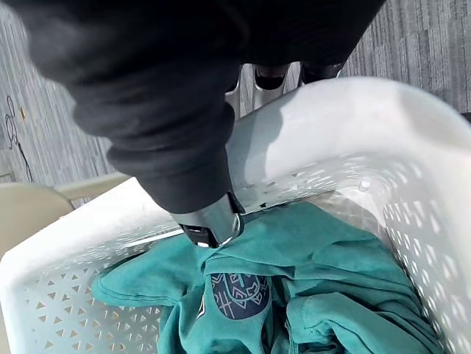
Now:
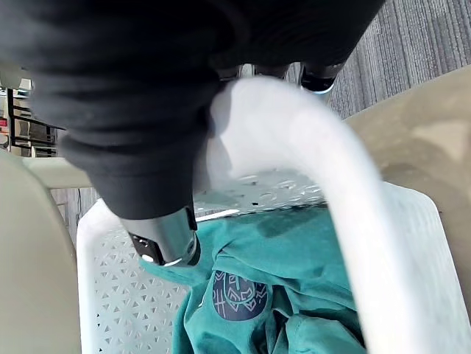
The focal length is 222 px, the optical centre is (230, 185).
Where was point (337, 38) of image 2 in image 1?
on the gripper
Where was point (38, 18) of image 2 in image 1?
on the gripper
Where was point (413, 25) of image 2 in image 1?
hidden
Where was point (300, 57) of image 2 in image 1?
on the gripper
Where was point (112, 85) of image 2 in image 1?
on the gripper
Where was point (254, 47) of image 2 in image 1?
on the gripper
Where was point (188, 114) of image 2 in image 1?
on the gripper
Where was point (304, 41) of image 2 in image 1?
on the gripper
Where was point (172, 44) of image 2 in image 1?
on the gripper
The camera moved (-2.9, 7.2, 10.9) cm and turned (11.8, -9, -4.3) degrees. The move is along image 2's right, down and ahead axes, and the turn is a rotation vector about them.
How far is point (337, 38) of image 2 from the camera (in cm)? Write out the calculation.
Match in image 1: it moves with the camera, so can't triangulate
Depth ≈ 5.9 cm
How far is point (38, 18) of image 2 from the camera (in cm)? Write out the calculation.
Match in image 1: it moves with the camera, so can't triangulate
Depth ≈ 3.8 cm
